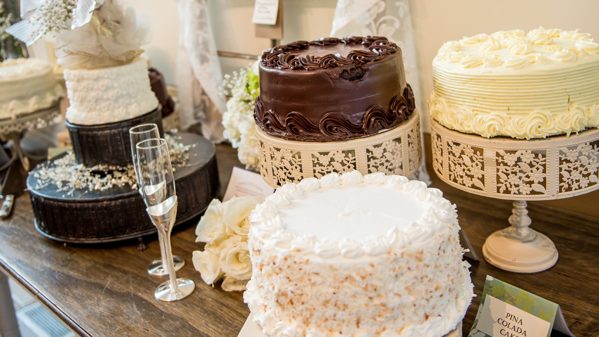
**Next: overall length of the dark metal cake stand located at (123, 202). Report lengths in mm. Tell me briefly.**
close to 347 millimeters

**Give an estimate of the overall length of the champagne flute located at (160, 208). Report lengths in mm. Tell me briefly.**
241 millimeters end to end.

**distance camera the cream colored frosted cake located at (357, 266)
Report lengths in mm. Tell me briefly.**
660 millimeters.

